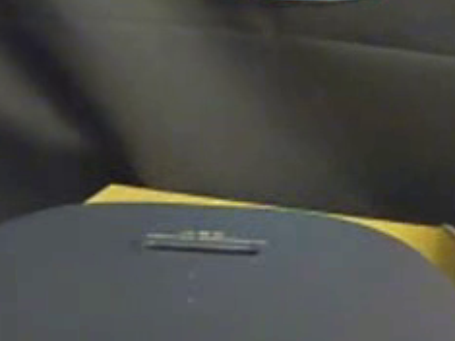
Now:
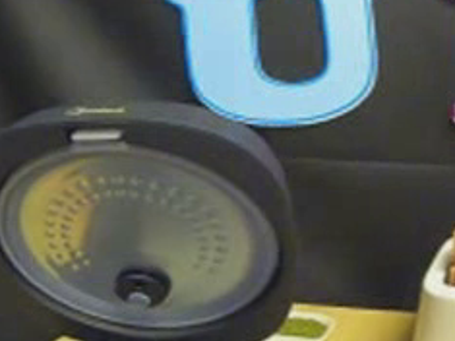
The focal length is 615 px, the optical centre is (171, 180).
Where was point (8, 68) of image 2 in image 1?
out of view
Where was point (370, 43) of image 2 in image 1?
out of view
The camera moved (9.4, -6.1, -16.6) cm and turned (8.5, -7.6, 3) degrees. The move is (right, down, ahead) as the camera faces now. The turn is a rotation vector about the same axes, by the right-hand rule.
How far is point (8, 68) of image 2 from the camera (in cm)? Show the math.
Match in image 1: out of view, so can't triangulate
Estimated depth: about 108.5 cm
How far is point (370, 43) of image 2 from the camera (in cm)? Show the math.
Match in image 1: out of view, so can't triangulate
Estimated depth: about 85.6 cm
